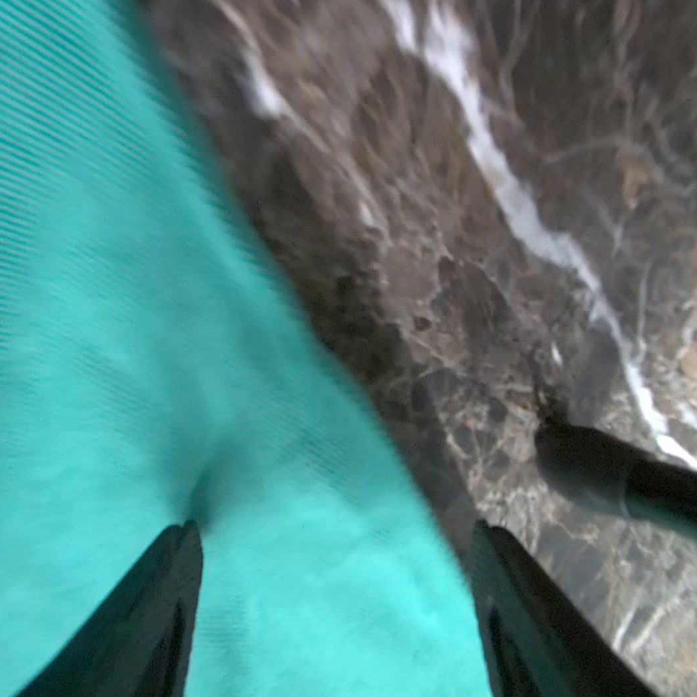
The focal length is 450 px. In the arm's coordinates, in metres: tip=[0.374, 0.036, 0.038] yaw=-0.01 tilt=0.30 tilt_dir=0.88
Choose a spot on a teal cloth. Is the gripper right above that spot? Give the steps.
Teal cloth: at (22, 367)
Where the gripper would land: (325, 493)
Gap right in the image: about -0.062 m
Gap up in the image: about 0.037 m
Image right, in the arm's axes = (cos(yaw), sin(yaw)) = (cos(-0.01), sin(-0.01)) = (1.000, -0.010)
Image up, in the arm's axes = (-sin(yaw), cos(yaw)) = (0.010, 1.000)
Move = gap right * image right + gap up * image up = -0.062 * (1.000, -0.010) + 0.037 * (0.010, 1.000) = (-0.062, 0.038) m
New position = tip + move = (0.374, 0.036) + (-0.062, 0.038) = (0.312, 0.074) m
Length of the move = sqrt((-0.062)^2 + 0.038^2) = 0.073 m
Lined up (within 0.02 m)? 0.073 >= 0.02, so no
